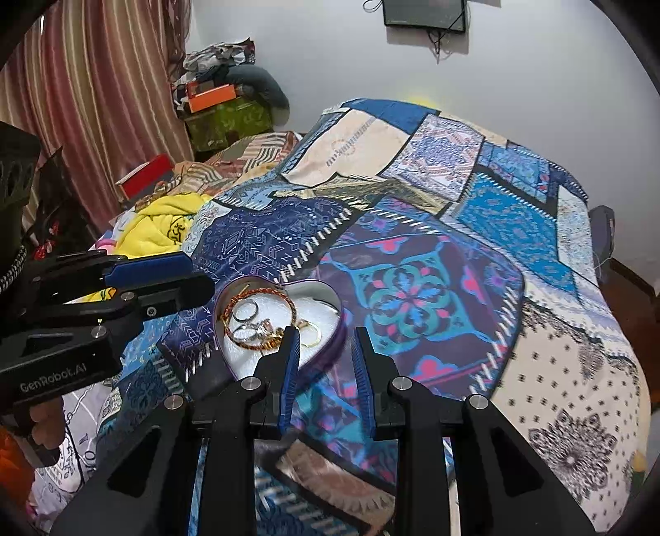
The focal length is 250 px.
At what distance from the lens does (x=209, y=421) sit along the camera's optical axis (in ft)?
0.210

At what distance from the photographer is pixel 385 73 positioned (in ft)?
3.321

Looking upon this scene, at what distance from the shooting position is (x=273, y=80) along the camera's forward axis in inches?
48.60

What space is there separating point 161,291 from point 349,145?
527 mm

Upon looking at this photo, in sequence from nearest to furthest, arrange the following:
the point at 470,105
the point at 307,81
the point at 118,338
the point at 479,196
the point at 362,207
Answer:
1. the point at 118,338
2. the point at 362,207
3. the point at 479,196
4. the point at 470,105
5. the point at 307,81

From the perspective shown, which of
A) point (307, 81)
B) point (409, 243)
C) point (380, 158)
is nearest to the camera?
point (409, 243)

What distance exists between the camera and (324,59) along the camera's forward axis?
1.091 metres

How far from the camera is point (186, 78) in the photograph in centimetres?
123.4

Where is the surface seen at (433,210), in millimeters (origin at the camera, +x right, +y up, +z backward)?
(144, 80, -301)

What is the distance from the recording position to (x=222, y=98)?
114.9 centimetres

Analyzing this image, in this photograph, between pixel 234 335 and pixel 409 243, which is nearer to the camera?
pixel 234 335

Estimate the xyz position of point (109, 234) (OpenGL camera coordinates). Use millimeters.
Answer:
(-773, 140, -680)

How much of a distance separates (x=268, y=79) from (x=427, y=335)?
1.657 metres

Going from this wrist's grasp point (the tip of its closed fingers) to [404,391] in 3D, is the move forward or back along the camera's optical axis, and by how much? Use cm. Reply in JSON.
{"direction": "back", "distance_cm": 5.5}

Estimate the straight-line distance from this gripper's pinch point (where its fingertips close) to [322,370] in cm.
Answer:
6.2

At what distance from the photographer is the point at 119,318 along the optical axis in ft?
0.252

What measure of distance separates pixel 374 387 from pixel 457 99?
1409 mm

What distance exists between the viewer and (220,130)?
1280mm

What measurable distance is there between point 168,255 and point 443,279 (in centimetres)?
21.8

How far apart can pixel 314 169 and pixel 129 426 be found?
0.512 metres

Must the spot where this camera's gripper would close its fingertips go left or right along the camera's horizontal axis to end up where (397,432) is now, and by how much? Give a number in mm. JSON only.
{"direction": "right", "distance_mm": 22}

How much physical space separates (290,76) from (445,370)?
5.731 ft

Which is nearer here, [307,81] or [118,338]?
[118,338]

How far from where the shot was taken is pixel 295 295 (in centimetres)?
20.0

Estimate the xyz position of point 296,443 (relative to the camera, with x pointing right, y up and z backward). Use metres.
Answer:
(-0.017, -0.117, -0.146)

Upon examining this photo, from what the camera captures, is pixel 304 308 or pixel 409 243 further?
pixel 409 243

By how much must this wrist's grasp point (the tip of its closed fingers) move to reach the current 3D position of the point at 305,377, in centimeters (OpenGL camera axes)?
(-1.2, -3.7, -4.0)
